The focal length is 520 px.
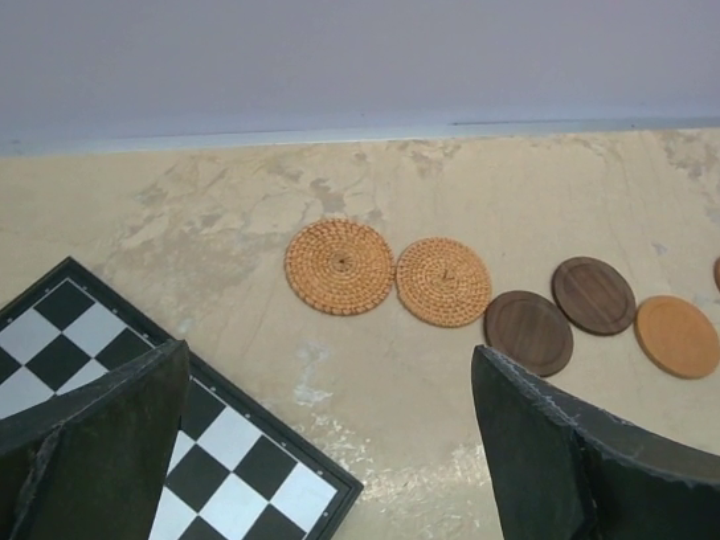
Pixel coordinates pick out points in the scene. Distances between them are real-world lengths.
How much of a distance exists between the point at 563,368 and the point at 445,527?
0.614 ft

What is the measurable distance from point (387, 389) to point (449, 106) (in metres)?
0.361

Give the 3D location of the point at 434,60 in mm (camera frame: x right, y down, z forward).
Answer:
(81, -228, 559)

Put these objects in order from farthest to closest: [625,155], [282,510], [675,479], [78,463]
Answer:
1. [625,155]
2. [282,510]
3. [78,463]
4. [675,479]

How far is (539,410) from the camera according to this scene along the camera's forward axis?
9.7cm

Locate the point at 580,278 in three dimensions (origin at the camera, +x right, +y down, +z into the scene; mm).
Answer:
(230, 9, 537)

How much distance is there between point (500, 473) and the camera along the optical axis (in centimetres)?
12.0

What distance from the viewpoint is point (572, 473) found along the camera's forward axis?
83 mm

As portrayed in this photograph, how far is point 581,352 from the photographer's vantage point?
50.0 cm

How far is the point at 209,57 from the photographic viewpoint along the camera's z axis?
503mm

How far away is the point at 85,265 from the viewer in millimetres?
465

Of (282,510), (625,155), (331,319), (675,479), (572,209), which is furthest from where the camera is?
(625,155)

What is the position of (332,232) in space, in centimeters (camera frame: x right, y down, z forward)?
(-2.7, -3.8, 51.9)

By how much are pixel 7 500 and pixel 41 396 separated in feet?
1.226

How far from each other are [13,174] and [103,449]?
0.515m

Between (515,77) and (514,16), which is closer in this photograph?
(514,16)

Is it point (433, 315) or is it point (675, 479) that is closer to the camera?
point (675, 479)

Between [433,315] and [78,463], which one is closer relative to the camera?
[78,463]

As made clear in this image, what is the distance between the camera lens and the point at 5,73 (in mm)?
473

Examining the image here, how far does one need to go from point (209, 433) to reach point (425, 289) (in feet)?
0.773

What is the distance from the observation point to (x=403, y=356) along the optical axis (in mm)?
469

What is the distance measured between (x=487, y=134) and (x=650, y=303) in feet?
0.882

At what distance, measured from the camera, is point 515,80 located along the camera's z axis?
2.002 feet
